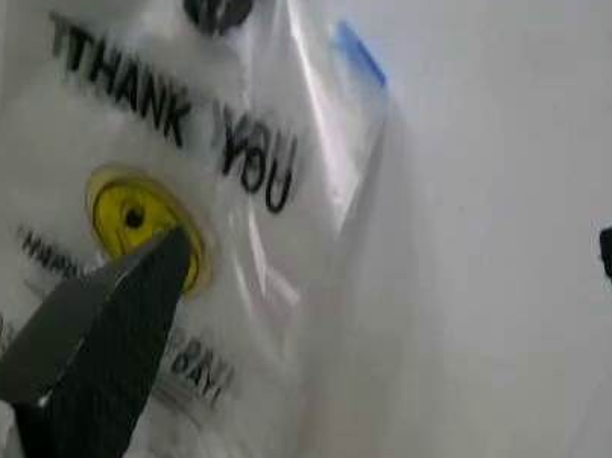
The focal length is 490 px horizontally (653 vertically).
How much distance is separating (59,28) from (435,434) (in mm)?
411

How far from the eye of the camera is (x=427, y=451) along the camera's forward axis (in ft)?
1.37

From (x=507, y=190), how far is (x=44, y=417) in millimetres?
378

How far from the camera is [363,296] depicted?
1.390ft

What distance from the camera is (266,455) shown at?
374 millimetres

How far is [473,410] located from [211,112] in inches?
11.26

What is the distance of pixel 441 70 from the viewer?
0.40 m

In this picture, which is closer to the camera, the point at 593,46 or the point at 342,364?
the point at 593,46

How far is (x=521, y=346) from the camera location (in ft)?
1.29

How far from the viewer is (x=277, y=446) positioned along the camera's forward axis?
37.2cm

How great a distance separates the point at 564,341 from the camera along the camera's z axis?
1.265 ft

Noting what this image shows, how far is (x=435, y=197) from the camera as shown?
1.325 feet

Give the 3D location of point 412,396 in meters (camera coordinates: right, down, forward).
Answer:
(0.092, 0.108, 0.419)

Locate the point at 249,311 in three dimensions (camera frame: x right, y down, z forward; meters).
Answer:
(-0.043, 0.049, 0.390)

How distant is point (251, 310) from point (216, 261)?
47 millimetres

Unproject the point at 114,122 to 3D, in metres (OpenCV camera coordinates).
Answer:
(-0.164, -0.069, 0.438)

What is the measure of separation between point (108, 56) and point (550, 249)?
0.39 meters

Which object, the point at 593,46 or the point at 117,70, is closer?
the point at 593,46

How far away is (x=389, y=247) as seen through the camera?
0.42m

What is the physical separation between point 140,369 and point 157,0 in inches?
14.67
